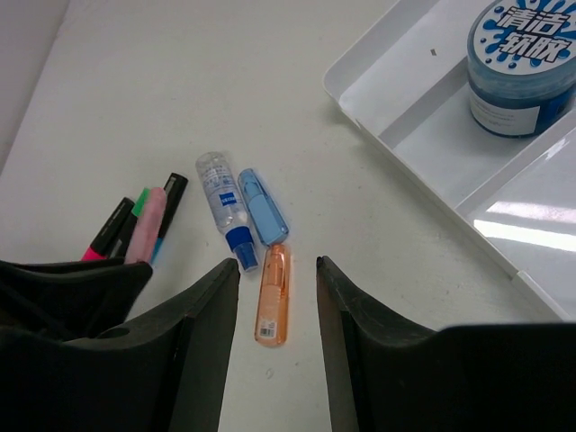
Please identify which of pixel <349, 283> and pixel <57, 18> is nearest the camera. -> pixel <349, 283>
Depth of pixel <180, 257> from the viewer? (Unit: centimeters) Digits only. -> 37.8
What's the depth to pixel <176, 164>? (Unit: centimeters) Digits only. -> 42.0
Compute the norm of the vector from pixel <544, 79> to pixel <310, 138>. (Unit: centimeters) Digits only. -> 19.1
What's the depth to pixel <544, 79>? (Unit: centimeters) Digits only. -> 19.2
